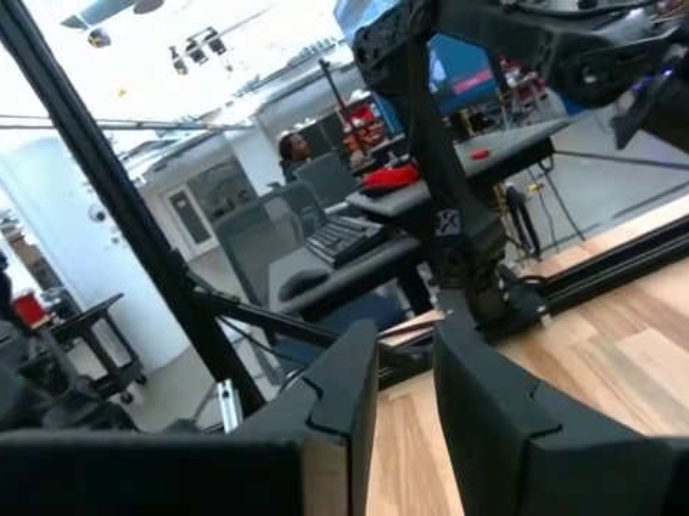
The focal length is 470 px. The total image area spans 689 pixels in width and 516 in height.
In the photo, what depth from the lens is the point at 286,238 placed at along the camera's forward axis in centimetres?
199.0

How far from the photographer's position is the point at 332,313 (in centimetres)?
102.7

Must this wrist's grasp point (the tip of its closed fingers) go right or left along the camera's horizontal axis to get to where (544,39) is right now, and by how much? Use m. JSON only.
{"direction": "right", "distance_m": 0.153}

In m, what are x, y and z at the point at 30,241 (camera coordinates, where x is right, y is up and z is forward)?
(-2.482, 0.131, 3.740)

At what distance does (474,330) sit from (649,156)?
392.5cm

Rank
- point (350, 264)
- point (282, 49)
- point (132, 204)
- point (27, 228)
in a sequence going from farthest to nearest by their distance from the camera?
point (282, 49)
point (27, 228)
point (350, 264)
point (132, 204)

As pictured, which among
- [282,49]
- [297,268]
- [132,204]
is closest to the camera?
[132,204]

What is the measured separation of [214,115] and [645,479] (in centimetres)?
489.9

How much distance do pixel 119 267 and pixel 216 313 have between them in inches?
156.22

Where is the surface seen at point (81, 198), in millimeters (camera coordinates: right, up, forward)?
(-2237, 506, 4009)

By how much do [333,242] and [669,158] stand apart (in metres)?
3.404

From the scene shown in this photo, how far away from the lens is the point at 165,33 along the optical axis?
4.205m

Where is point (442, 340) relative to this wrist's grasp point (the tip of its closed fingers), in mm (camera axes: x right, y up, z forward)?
(6, 2, -15)

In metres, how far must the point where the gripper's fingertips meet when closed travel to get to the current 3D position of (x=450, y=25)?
0.431

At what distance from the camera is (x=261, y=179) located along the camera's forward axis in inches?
186.23

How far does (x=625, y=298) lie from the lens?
56.0 cm

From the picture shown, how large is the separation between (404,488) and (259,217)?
169.8 cm

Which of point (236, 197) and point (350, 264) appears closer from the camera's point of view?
point (350, 264)

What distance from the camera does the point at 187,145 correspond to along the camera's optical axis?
457.1cm

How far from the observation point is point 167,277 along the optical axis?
0.606 m

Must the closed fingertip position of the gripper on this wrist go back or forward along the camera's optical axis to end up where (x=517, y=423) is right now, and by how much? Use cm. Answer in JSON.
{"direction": "back", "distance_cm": 4.8}

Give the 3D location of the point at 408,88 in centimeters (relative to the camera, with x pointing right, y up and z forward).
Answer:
(7.3, 19.3, 52.6)

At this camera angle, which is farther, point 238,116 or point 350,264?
point 238,116

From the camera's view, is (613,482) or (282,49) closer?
(613,482)

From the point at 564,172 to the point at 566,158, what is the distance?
1.767 ft

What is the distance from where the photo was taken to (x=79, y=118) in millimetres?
556

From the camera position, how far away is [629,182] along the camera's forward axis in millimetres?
3357
